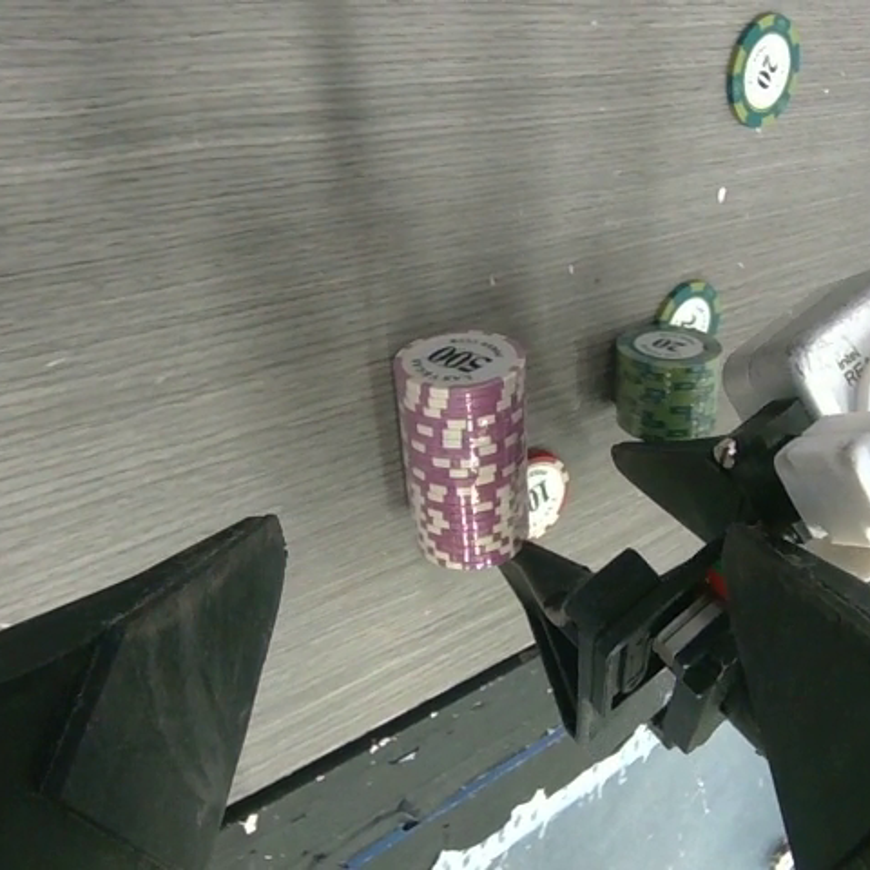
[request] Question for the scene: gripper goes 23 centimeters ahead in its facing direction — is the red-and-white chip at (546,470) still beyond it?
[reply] No
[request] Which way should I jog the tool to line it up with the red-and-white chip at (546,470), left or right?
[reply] Right
